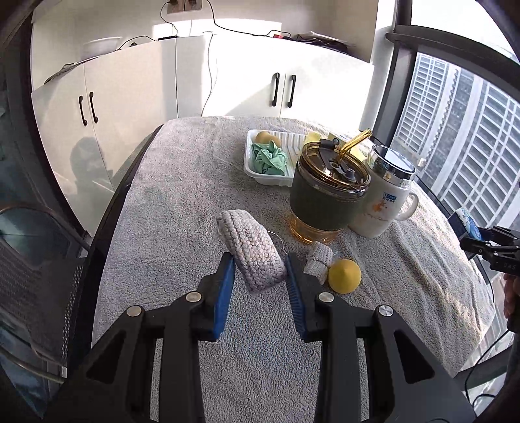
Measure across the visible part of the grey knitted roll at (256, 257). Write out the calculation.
Actual size ≈ 5.5 cm
Edges: (230, 209), (272, 287)
Size in pixels = √((272 − 230)² + (287 − 209)²) = 89 px
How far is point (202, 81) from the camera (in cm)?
57.0
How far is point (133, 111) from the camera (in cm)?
57.7
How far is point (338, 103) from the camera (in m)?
0.698
